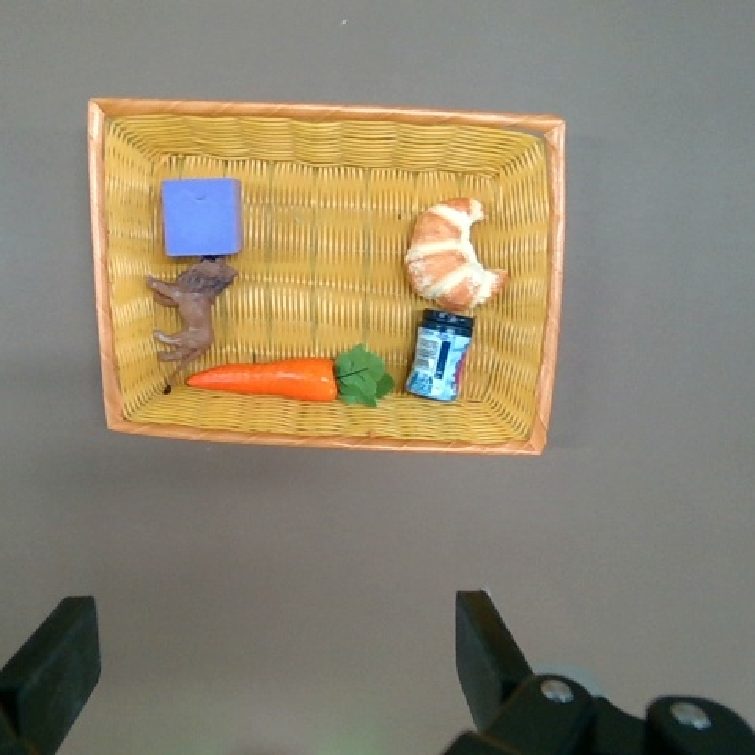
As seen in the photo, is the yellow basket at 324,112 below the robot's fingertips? no
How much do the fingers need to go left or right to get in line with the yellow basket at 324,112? 1.8 centimeters right
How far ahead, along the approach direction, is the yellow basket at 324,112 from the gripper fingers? 35.5 centimeters
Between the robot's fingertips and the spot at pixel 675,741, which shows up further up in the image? the robot's fingertips
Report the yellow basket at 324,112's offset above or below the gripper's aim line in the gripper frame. 23.6 centimeters up
